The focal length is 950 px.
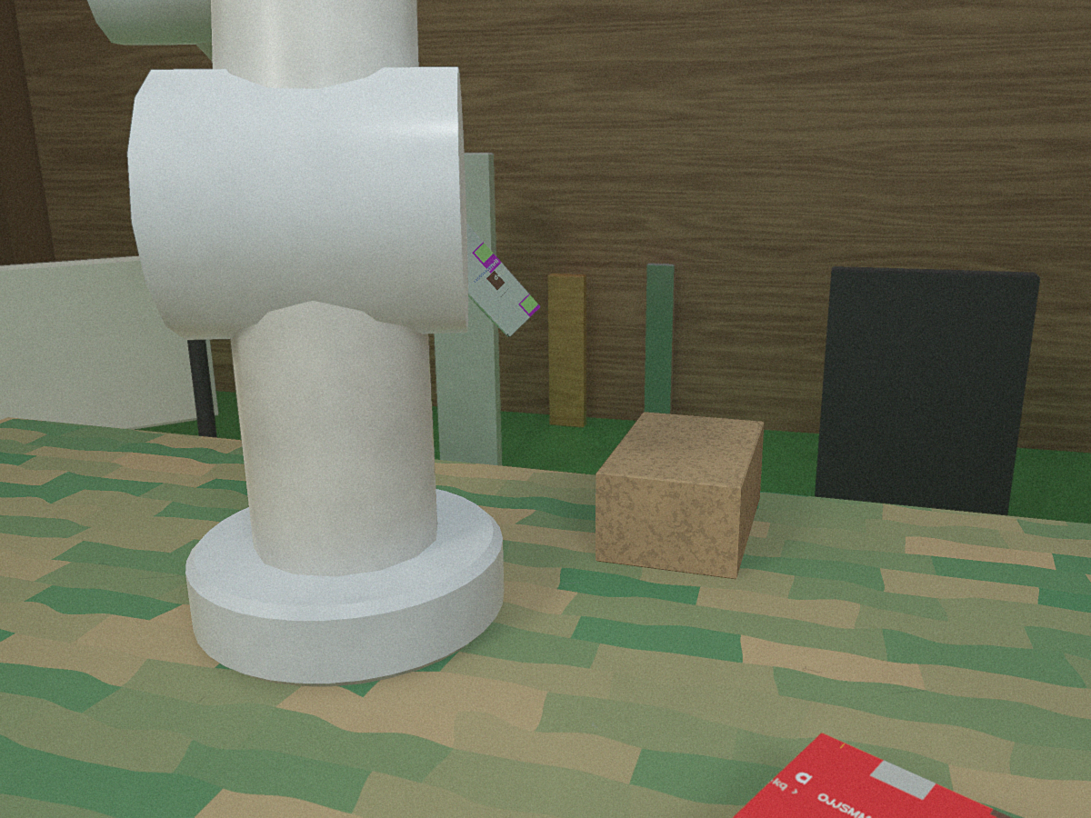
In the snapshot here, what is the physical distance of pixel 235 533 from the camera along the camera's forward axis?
16.72 inches

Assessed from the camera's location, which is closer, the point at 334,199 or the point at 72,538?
the point at 334,199

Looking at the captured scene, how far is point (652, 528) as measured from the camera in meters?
0.46

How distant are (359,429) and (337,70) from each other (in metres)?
0.13

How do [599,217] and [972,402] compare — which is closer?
[972,402]

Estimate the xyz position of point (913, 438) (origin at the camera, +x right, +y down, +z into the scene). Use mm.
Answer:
(859, 69, 2215)

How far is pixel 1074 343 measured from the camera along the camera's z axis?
2973 mm

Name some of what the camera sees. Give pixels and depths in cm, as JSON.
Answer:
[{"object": "box", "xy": [680, 494], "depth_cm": 44.8}]

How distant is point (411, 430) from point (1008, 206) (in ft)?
9.84

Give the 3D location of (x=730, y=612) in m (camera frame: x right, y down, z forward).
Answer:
(0.082, 0.090, 0.422)

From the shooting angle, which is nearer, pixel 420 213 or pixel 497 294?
pixel 420 213

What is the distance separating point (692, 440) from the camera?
0.50 m

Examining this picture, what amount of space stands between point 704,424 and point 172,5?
0.40 m

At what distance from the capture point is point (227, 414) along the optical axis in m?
3.58

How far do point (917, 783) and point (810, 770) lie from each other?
0.03 m

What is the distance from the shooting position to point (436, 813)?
0.30 m

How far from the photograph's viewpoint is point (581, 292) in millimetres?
3228

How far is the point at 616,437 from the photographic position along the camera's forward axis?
3259 mm
